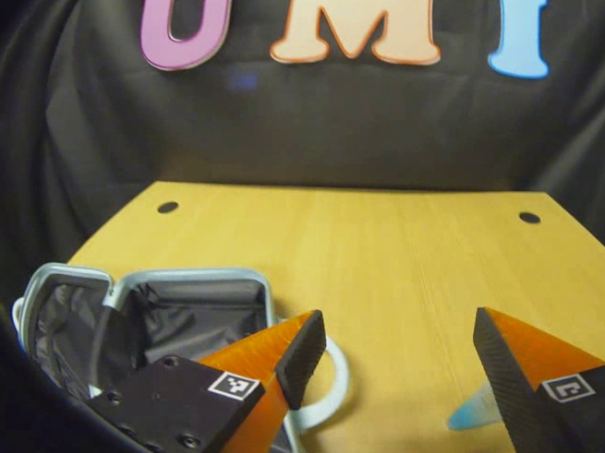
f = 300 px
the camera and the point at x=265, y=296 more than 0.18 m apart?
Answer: Yes
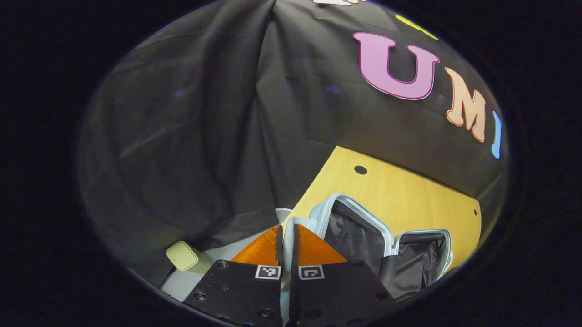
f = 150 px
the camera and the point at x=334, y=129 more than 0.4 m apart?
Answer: Yes
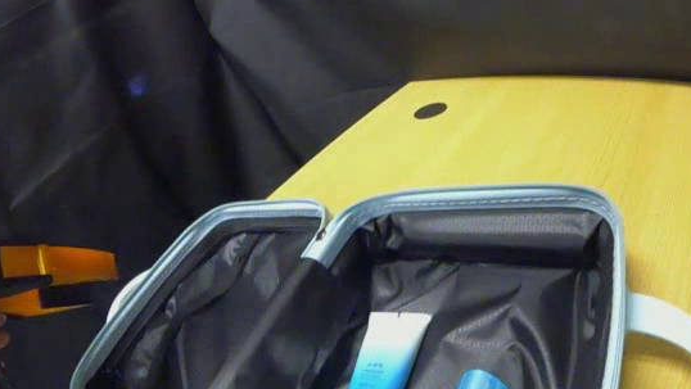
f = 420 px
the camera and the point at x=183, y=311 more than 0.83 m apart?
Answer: No
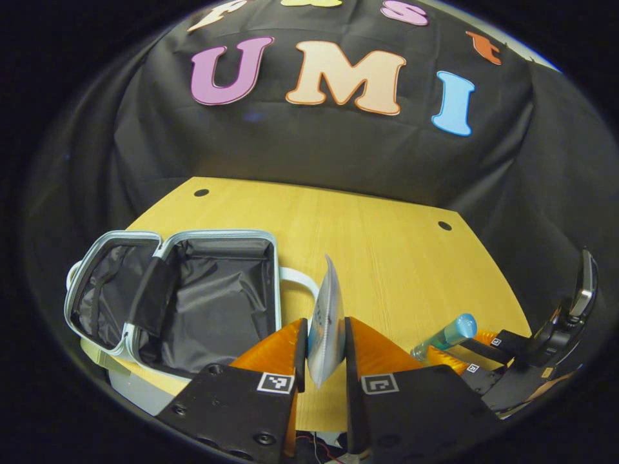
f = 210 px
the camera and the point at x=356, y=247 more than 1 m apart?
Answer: No
